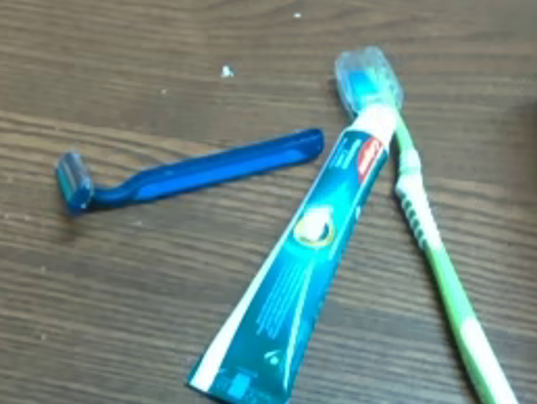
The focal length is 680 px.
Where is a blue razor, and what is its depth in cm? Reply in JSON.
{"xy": [215, 169], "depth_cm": 28.4}
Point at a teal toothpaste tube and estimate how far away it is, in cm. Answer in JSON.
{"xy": [242, 373], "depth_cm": 22.3}
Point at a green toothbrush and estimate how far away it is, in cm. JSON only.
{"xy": [367, 80], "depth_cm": 31.1}
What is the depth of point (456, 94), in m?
0.331
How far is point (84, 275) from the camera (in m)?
0.253
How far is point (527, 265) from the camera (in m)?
0.267
